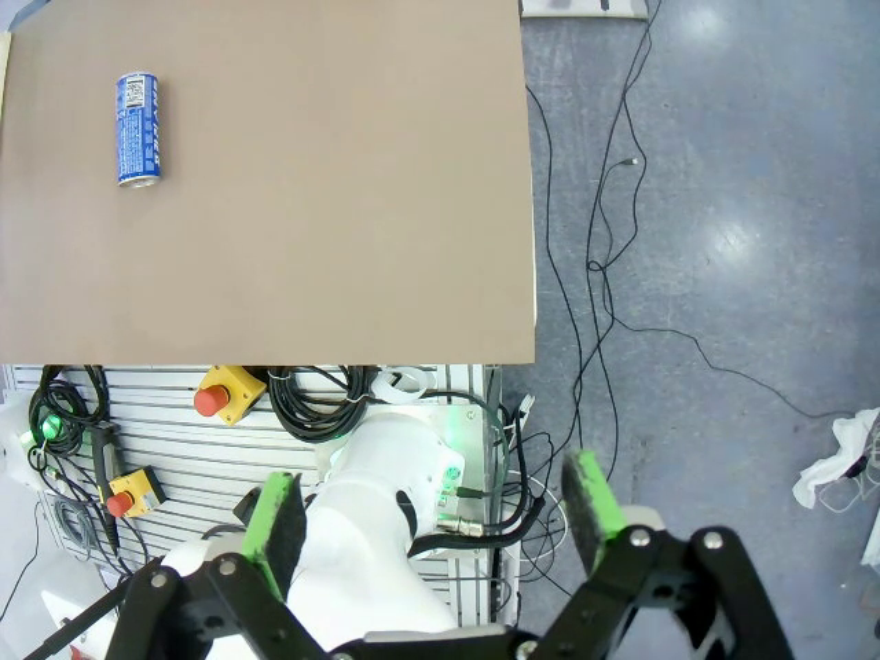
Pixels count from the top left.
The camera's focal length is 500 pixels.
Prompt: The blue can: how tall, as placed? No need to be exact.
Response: Approx. 5cm.

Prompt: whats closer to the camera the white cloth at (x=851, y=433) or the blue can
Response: The blue can.

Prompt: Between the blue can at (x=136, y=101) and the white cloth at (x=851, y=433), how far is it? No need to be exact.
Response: Approx. 194cm.

